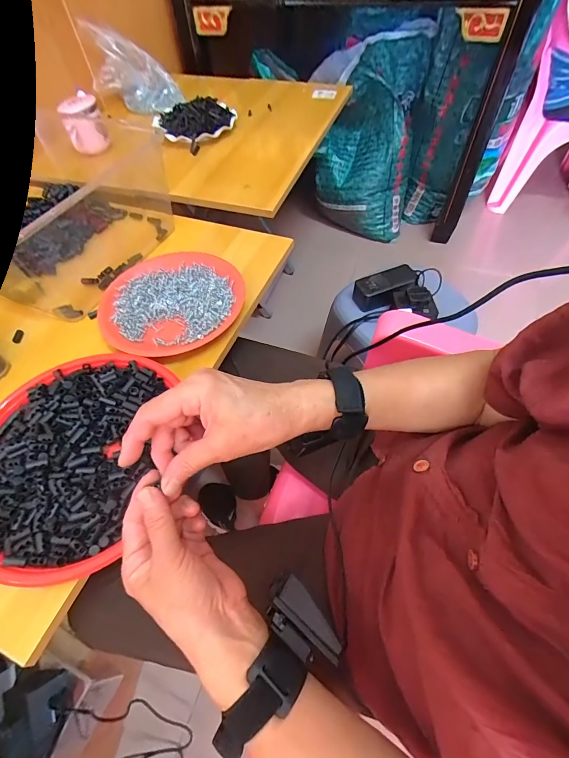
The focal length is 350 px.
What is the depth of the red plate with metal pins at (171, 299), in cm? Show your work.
Edges: (98, 327), (244, 281)
Real size ~ 20.8 cm
Size in pixels = sqrt((244 - 98)**2 + (327 - 281)**2) = 153 px
Depth = focal length * real size / size in pixels = 350 * 20.8 / 153 = 47.6 cm
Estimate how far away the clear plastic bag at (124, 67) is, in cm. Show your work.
Edges: (77, 28), (185, 100)
Real size ~ 30.7 cm
Size in pixels = sqrt((185 - 77)**2 + (100 - 28)**2) = 130 px
Depth = focal length * real size / size in pixels = 350 * 30.7 / 130 = 82.7 cm
